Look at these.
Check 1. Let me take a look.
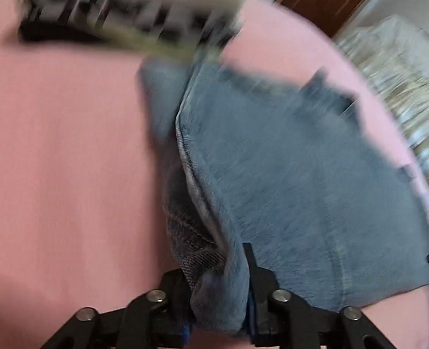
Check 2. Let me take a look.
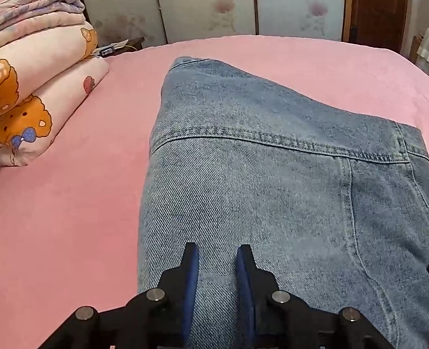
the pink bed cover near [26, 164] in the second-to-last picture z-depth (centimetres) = 11.0
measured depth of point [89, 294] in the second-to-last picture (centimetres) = 9.0
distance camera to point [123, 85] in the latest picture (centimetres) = 74.7
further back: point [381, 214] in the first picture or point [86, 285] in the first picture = point [381, 214] in the first picture
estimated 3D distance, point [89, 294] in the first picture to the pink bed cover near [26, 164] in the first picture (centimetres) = 8.8
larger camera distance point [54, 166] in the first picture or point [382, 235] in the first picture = point [382, 235] in the first picture
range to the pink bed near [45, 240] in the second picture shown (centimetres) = 34.7
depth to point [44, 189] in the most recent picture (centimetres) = 44.1
